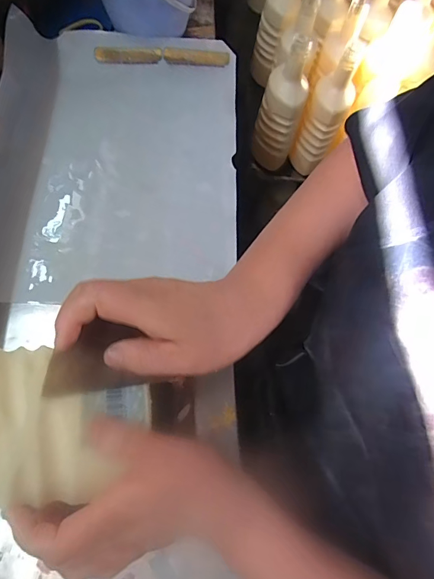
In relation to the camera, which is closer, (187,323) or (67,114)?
(187,323)

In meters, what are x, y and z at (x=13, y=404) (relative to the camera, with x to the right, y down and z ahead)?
(-0.130, 0.072, 0.256)

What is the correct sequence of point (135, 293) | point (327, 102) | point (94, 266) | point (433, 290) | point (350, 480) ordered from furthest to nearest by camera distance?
point (327, 102) → point (94, 266) → point (350, 480) → point (135, 293) → point (433, 290)

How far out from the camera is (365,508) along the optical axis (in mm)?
275

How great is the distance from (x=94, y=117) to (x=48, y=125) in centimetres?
6.3

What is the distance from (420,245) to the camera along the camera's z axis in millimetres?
242

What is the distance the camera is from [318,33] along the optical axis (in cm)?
75.0

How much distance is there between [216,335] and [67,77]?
45.2cm

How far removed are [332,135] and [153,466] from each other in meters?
0.609

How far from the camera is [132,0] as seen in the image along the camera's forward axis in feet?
1.472

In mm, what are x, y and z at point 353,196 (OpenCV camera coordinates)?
(112, -78, 324)

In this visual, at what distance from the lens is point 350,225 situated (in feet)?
1.037

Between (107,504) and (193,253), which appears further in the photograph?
(193,253)

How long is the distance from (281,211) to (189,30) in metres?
0.391

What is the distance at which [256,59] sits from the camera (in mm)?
808

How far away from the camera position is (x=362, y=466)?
0.275m

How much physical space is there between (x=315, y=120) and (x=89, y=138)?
0.378 meters

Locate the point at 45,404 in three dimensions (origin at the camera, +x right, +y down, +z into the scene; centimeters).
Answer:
(-11.2, 7.4, 26.2)

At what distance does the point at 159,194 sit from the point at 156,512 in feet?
1.104

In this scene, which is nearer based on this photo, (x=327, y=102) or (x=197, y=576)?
(x=197, y=576)

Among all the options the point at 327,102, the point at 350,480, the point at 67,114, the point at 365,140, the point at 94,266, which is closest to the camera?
the point at 350,480

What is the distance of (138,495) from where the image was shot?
0.860ft

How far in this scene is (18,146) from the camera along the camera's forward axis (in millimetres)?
498
